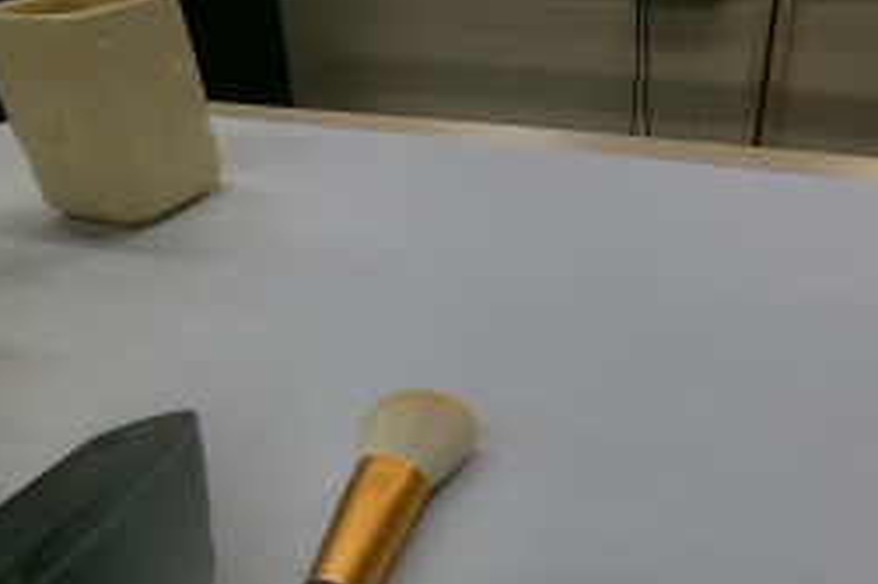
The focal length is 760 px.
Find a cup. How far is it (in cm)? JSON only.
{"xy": [89, 54], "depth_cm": 36.5}
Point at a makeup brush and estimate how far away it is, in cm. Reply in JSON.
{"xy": [418, 431], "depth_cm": 23.0}
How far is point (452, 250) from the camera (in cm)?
37.4
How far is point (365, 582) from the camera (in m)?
0.194
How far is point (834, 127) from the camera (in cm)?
143.2
